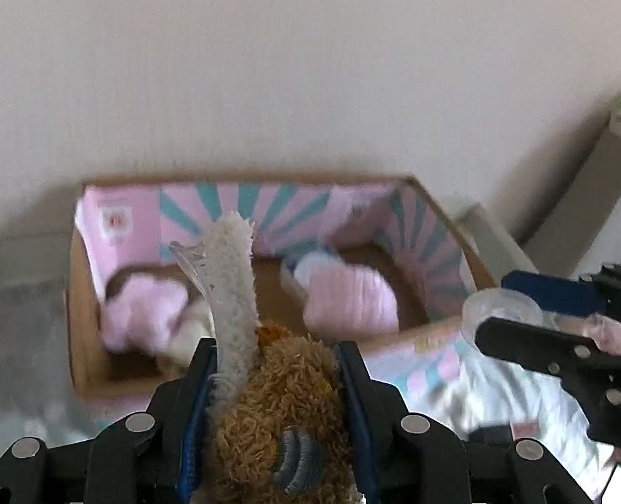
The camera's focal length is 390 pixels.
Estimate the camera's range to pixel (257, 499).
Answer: 8.3 cm.
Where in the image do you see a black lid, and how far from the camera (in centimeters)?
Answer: Not in this picture.
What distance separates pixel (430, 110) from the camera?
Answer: 36.0 cm.
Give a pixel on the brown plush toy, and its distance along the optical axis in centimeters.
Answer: (278, 473), 8.5 cm
